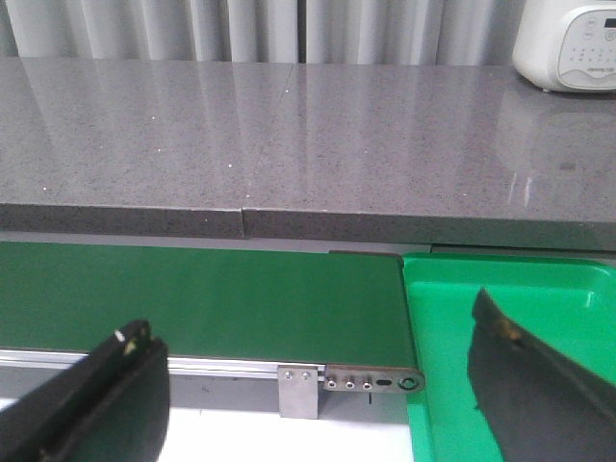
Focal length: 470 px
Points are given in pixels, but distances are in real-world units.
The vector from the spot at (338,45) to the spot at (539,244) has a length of 70.9 centimetres.
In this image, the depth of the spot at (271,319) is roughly 43.5 centimetres.
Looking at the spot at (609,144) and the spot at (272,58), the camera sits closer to the spot at (609,144).
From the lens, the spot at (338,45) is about 107.9 centimetres away.
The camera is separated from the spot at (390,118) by 78.7 centimetres.
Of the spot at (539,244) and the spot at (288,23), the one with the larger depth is the spot at (288,23).
